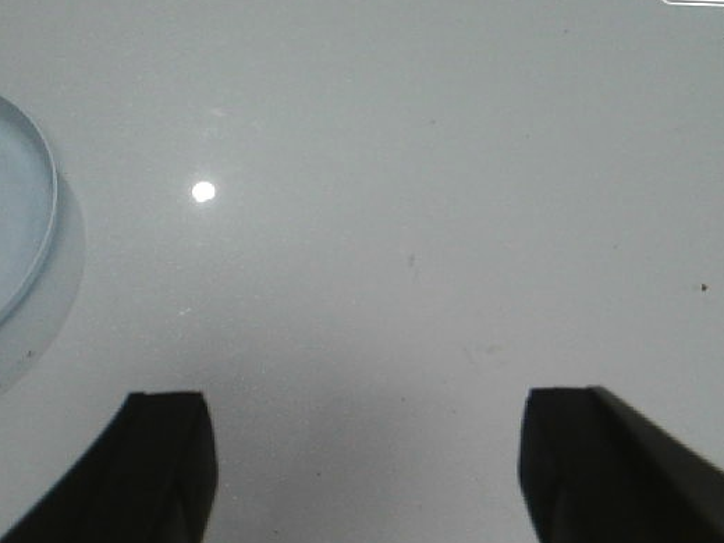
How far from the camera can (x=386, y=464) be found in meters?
0.324

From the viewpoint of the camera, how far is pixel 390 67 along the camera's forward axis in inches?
16.52

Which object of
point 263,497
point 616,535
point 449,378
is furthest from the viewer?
point 449,378

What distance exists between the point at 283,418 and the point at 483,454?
97 mm

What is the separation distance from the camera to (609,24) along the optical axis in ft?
1.427

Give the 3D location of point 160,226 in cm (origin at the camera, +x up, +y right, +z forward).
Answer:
(2.5, -11.0, 37.4)

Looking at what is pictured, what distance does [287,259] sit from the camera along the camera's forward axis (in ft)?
1.201

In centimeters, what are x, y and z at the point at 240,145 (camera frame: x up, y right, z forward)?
(7.3, -7.1, 39.5)

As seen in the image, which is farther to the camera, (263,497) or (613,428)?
(263,497)

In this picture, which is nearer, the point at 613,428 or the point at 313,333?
the point at 613,428

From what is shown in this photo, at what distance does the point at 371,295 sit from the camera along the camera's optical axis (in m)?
0.358

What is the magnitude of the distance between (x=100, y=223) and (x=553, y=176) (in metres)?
0.253

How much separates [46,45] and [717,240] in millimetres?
410

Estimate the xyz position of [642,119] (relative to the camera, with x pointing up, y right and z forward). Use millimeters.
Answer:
(89, 164, 405)

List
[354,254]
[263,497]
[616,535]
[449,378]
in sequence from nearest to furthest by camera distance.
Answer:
[616,535], [263,497], [449,378], [354,254]

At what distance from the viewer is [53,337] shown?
34.7 centimetres

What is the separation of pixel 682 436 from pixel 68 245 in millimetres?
325

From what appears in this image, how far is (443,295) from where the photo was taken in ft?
1.175

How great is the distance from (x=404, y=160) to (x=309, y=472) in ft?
0.586

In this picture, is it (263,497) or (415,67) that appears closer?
(263,497)

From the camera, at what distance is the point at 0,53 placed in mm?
422

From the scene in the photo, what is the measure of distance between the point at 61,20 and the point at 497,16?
10.92 inches

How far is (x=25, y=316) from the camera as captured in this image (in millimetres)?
352
